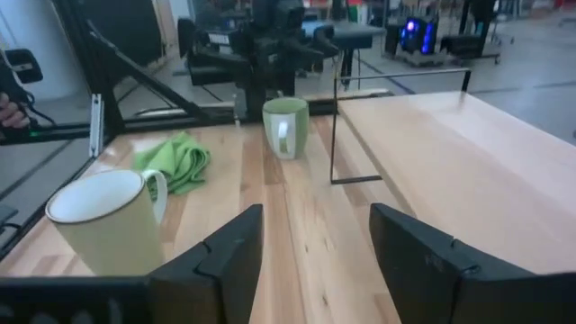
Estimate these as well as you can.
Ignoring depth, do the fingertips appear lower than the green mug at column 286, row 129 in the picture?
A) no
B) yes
B

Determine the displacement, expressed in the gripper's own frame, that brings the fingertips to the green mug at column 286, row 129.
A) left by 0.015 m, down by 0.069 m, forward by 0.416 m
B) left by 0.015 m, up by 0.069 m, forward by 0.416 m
A

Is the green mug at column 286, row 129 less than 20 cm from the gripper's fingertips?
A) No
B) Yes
A

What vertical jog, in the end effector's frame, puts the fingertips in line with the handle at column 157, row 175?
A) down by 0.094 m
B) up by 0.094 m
A

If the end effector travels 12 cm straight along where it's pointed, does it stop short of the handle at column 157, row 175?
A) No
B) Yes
B

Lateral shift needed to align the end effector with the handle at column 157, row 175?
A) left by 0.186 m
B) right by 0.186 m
A

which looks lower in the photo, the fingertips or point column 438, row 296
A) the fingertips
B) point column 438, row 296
B

